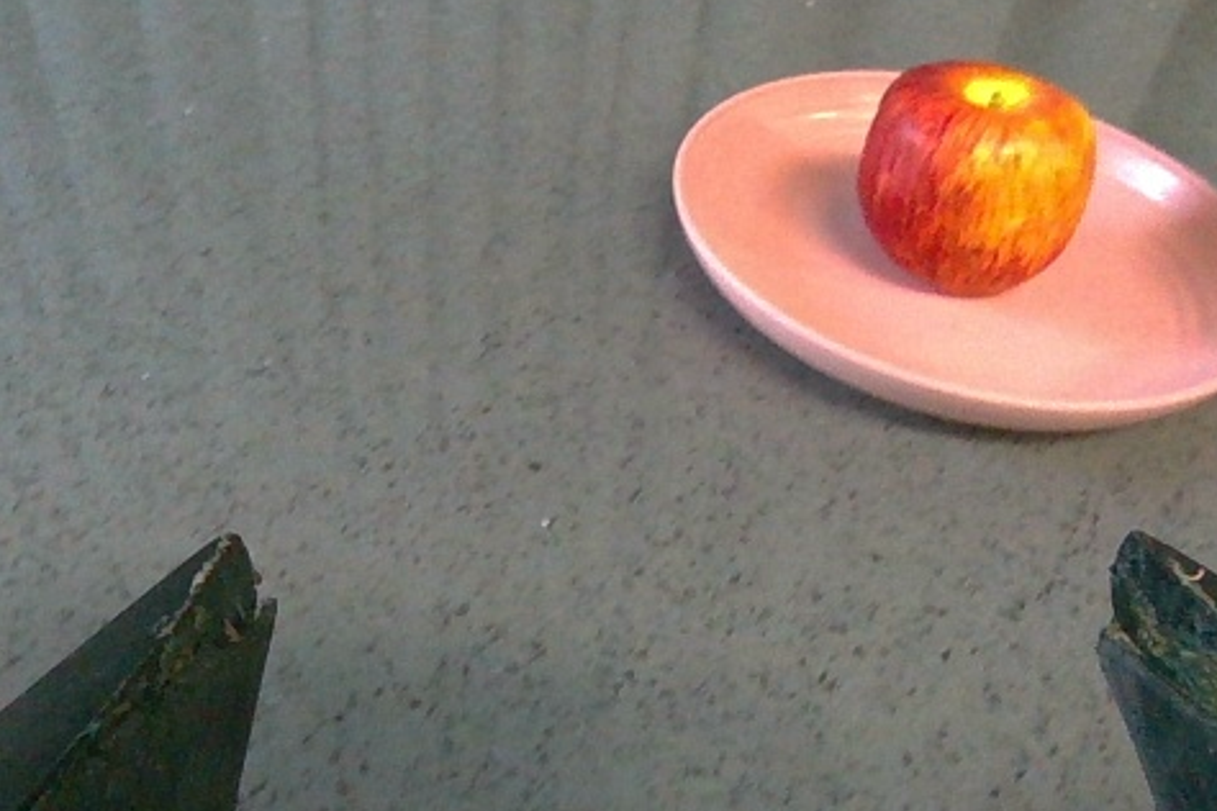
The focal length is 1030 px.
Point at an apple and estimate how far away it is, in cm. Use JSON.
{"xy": [979, 150], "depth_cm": 29.8}
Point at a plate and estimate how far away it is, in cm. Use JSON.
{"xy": [1156, 311], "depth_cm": 33.5}
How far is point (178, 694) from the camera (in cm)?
8.2
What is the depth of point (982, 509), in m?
0.272
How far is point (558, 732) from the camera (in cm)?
21.6
